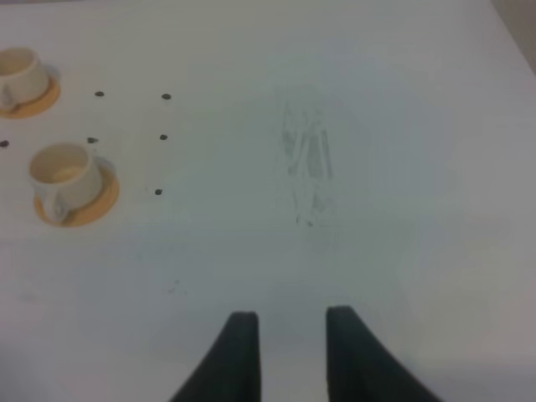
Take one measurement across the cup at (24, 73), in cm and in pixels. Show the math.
Real size ≈ 6.0 cm
Opposite edges: (24, 48), (24, 102)
Size in pixels = 102 - 48 = 54 px
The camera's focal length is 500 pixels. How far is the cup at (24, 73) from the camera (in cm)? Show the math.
Distance = focal length · real size / size in pixels = 500 · 6.0 / 54 = 55.6 cm
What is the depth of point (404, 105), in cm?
52.9
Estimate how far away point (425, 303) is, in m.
0.386
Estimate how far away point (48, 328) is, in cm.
38.1
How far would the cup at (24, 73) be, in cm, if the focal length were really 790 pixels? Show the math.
Distance = focal length · real size / size in pixels = 790 · 6.0 / 54 = 87.8 cm
